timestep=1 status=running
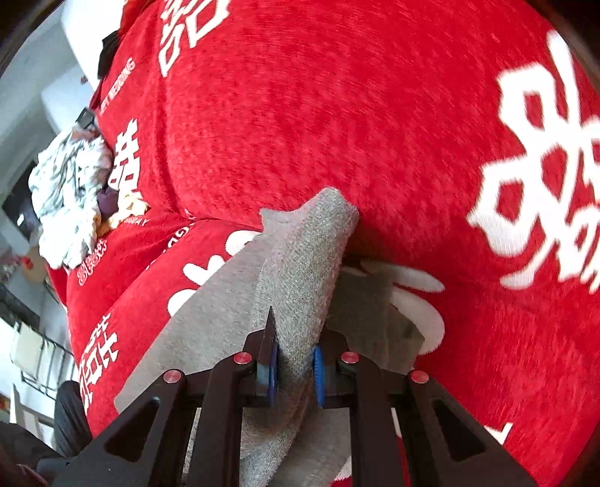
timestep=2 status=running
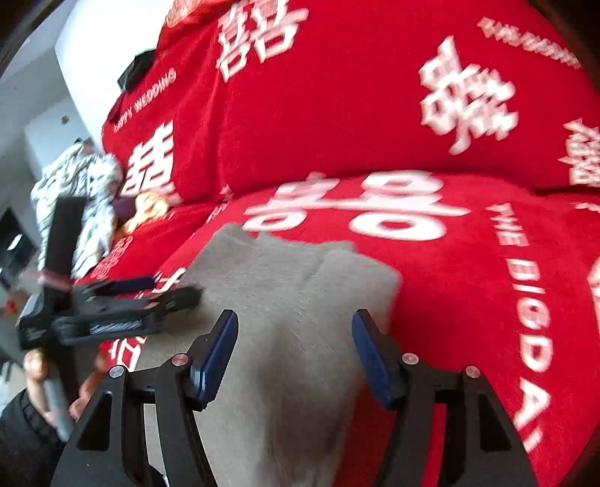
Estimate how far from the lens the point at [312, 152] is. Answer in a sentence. In this image, the depth of the point at [312, 152] is roughly 42.4 cm.
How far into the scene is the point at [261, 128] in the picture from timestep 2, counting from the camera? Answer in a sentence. The depth at the point at [261, 128] in the picture from timestep 2 is 43.1 cm.
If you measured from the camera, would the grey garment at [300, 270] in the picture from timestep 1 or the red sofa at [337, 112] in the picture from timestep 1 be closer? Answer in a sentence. In the comparison between the grey garment at [300, 270] in the picture from timestep 1 and the red sofa at [337, 112] in the picture from timestep 1, the closer to the camera is the grey garment.
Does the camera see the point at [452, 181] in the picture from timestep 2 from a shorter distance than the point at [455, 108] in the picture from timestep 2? No.
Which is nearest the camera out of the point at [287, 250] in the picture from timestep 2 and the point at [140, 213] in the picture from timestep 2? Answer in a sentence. Looking at the point at [287, 250] in the picture from timestep 2 and the point at [140, 213] in the picture from timestep 2, what sits nearer the lens is the point at [287, 250] in the picture from timestep 2.
